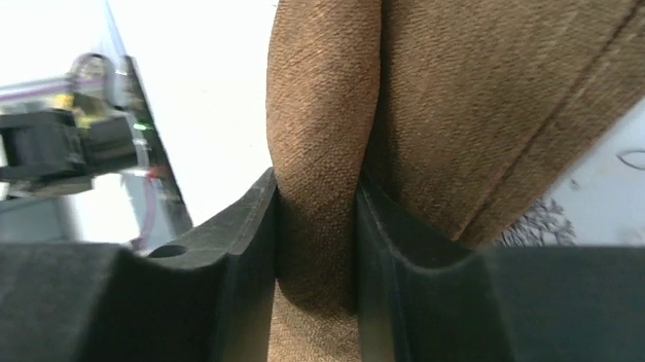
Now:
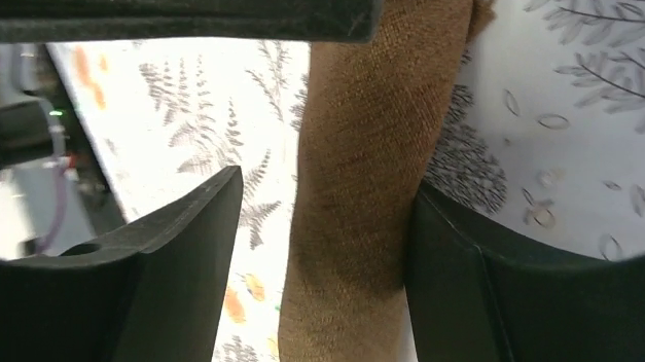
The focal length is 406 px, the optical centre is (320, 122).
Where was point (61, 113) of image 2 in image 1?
[143, 127]
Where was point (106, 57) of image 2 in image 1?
[172, 73]
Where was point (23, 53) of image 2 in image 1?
[116, 72]
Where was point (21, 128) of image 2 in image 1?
[109, 140]
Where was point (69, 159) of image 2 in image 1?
[152, 170]
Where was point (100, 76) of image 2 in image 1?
[169, 92]
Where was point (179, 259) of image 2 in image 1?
on the gripper
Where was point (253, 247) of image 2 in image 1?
hidden
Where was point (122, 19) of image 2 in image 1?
moved
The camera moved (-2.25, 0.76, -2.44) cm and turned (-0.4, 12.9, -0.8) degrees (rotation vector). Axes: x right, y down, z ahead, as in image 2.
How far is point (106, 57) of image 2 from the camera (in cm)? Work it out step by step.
Match in image 1: (172, 73)
Lens distortion: small
Corrected for the turn = (172, 73) rotated by (0.4, -12.9, 0.8) degrees = (58, 61)
Parallax in x = 58 − 106 = -48 px
Pixels from centre = 58 − 320 = -262 px
Depth = (focal length × move right − pixels from centre × move ahead) / parallax = (406 × (-2.25) − (-262) × (-2.44)) / (-48) = (-913.5 − 639.28) / (-48) = -1552.78 / (-48) = 32.3 cm
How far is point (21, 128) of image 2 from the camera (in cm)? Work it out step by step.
Match in image 1: (109, 140)
Lens distortion: small
Corrected for the turn = (109, 140) rotated by (0.4, -12.9, 0.8) degrees = (-25, 136)
Parallax in x = -25 − 21 = -46 px
Pixels from centre = -25 − 320 = -345 px
Depth = (focal length × move right − pixels from centre × move ahead) / parallax = (406 × (-2.25) − (-345) × (-2.44)) / (-46) = (-913.5 − 841.8) / (-46) = -1755.3 / (-46) = 38.2 cm
